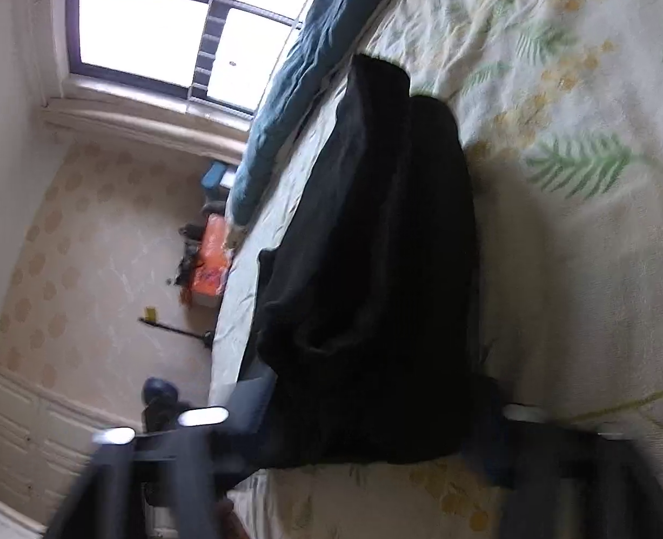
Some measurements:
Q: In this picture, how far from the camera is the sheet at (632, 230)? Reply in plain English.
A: In camera coordinates, the sheet at (632, 230) has a depth of 6.8 centimeters.
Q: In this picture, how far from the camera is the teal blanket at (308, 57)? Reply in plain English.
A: In camera coordinates, the teal blanket at (308, 57) has a depth of 58.5 centimeters.
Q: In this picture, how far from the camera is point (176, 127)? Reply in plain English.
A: In camera coordinates, point (176, 127) has a depth of 193.2 centimeters.
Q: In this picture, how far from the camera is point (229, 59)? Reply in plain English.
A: In camera coordinates, point (229, 59) has a depth of 156.9 centimeters.
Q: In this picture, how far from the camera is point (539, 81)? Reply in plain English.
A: In camera coordinates, point (539, 81) has a depth of 11.7 centimeters.
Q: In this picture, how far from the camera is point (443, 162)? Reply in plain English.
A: In camera coordinates, point (443, 162) has a depth of 11.9 centimeters.
